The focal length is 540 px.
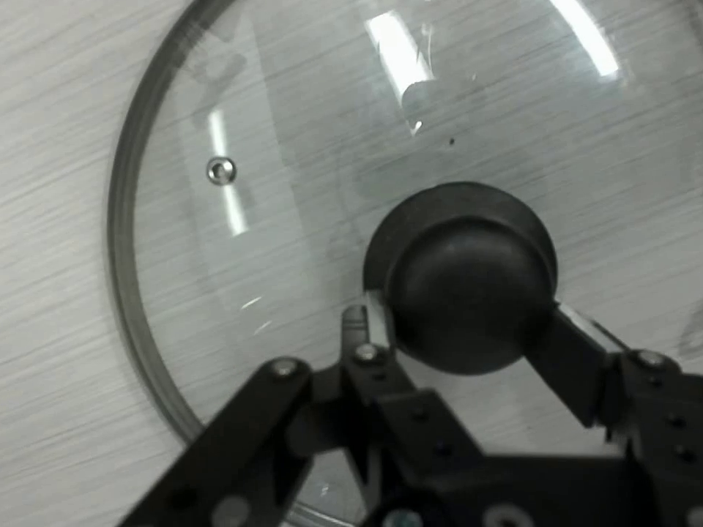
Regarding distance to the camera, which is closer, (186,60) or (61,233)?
(186,60)

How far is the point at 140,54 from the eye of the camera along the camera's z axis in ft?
0.673

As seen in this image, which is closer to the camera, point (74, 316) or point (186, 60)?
point (186, 60)

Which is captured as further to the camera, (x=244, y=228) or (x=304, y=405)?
(x=244, y=228)

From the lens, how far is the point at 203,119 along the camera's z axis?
0.669ft

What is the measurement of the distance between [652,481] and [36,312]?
23.4 centimetres

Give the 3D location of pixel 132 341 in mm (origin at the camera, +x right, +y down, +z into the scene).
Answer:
(-87, 31, 216)

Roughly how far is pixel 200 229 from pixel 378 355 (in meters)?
0.116

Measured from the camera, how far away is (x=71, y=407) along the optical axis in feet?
0.783

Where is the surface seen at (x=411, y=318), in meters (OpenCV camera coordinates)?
(0.017, 0.016, 0.153)

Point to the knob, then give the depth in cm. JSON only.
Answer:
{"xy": [474, 289], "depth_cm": 14.9}

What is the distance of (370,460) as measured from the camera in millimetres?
111

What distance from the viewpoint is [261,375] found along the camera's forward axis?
11.7 cm

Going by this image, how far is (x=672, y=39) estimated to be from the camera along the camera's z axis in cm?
18.5

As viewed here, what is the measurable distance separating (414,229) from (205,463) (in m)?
0.089

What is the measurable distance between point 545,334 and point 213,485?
0.105 m

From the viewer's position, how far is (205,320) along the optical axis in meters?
0.221

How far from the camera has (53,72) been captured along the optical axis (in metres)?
0.210
